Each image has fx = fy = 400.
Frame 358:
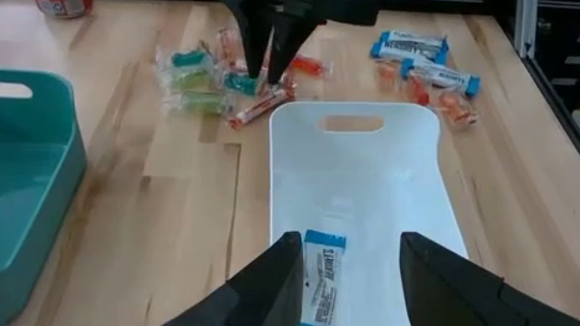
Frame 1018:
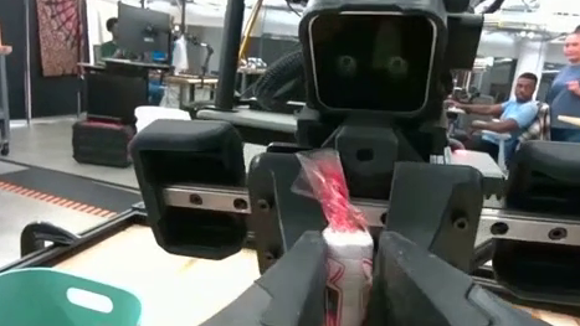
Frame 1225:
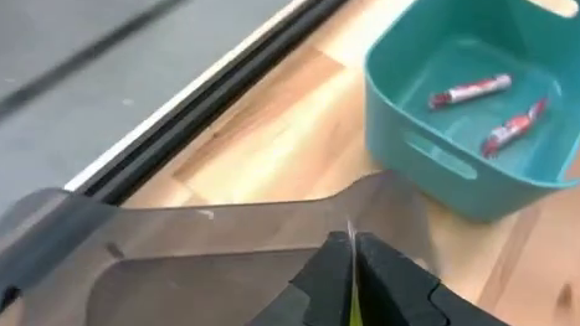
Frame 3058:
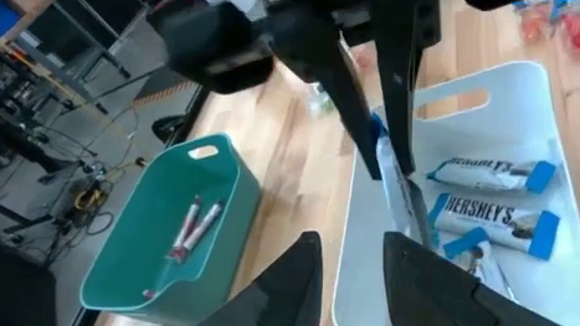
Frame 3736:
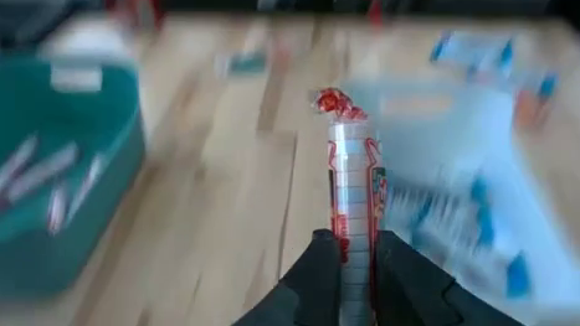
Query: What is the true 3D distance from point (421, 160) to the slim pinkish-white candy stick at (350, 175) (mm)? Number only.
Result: 262
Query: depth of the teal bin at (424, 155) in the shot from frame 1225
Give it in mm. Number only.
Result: 242
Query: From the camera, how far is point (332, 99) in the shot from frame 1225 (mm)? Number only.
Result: 334
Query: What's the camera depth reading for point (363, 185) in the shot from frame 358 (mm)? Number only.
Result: 368
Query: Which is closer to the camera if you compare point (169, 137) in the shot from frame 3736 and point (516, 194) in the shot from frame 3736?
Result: point (516, 194) in the shot from frame 3736
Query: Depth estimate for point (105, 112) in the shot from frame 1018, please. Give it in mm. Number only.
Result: 4324
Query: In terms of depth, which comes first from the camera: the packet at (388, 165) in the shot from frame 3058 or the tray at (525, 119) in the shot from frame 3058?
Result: packet
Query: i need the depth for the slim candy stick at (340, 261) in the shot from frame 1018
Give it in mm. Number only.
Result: 98
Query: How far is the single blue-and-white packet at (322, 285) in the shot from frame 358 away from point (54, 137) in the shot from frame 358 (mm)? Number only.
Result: 283
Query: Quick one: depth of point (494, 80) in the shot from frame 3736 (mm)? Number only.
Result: 439
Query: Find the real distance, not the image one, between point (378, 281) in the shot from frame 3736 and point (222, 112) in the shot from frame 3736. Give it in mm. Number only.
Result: 362
